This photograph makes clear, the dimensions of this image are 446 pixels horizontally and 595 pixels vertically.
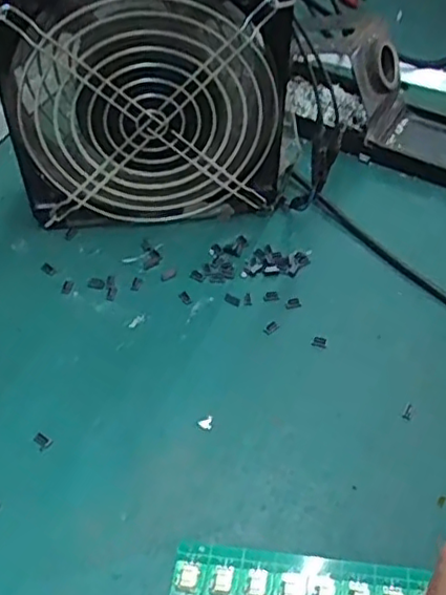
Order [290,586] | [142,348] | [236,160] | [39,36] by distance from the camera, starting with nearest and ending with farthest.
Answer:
[290,586], [39,36], [142,348], [236,160]

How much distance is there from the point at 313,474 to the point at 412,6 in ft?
1.661

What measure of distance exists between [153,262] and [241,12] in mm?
148

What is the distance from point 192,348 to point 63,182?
125 mm

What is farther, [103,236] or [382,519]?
[103,236]

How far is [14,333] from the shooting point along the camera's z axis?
0.360 metres

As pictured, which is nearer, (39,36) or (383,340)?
(39,36)

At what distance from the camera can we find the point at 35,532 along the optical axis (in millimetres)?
284

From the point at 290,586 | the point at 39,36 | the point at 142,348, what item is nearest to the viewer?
the point at 290,586

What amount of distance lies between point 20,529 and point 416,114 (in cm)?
38.3

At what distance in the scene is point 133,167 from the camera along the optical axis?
1.252ft

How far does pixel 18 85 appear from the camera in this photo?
13.39 inches

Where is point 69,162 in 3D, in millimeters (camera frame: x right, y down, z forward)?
(-86, -76, 375)

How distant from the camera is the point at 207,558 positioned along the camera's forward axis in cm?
27.5

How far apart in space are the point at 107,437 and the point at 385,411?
0.139 meters

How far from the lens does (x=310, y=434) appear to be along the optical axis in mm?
318

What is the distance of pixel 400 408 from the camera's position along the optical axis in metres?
0.329

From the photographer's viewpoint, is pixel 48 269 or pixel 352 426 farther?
pixel 48 269

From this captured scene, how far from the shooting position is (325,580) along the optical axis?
266 millimetres

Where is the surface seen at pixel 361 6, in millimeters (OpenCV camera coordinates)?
(135, -282, 625)

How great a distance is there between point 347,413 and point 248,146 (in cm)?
16.5

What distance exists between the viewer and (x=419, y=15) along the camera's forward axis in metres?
0.622

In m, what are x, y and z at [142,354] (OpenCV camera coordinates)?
(-0.043, 0.030, 0.350)
